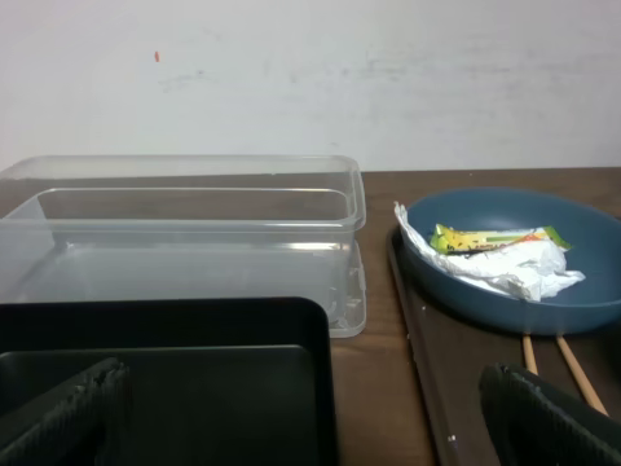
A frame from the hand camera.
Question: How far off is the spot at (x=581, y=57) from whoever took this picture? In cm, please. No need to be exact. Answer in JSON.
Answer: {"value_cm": 54}

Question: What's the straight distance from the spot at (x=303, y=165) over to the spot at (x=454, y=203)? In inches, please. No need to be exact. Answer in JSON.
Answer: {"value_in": 7}

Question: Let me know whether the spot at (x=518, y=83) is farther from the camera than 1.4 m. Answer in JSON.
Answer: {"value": false}

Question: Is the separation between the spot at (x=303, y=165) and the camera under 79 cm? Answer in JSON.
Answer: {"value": true}

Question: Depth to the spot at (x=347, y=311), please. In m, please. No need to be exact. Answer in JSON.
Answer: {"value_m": 0.36}

